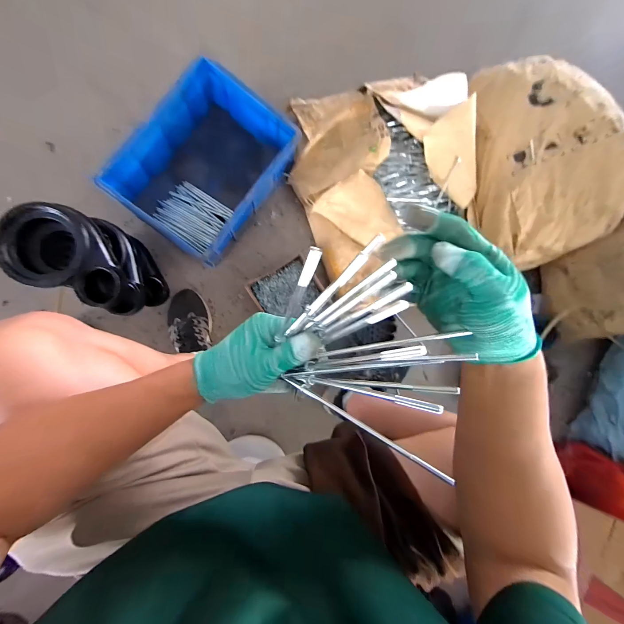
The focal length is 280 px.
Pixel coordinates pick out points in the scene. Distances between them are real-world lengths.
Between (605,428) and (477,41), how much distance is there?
4.230 ft

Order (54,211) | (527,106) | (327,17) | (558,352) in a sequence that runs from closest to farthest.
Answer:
(54,211) → (527,106) → (558,352) → (327,17)

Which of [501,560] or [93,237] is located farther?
[93,237]

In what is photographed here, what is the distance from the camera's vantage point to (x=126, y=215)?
0.797 m

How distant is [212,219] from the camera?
30.03 inches

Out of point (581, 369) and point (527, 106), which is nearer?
point (527, 106)

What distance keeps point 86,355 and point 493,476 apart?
0.473 meters

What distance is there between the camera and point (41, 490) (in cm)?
24.2

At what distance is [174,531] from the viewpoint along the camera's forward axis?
28.2cm

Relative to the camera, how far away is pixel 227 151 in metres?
0.801

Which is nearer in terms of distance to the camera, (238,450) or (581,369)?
(238,450)

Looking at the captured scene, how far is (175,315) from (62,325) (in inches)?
16.05

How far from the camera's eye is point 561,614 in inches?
9.43

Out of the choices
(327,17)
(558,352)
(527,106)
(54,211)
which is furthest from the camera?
(327,17)

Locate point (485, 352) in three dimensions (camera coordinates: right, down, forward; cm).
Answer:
(16.1, 3.8, 25.7)

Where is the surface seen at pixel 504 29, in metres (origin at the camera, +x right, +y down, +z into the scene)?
(0.605, -0.890, 0.875)

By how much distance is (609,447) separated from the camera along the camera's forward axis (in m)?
0.832

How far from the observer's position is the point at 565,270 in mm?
805

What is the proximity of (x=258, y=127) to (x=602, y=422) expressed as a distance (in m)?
1.318

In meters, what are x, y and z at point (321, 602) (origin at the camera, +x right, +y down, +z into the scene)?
(0.008, 0.243, 0.233)

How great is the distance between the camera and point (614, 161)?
2.138 feet

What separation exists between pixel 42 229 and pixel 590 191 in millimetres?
1199

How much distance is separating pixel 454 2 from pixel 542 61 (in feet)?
1.445
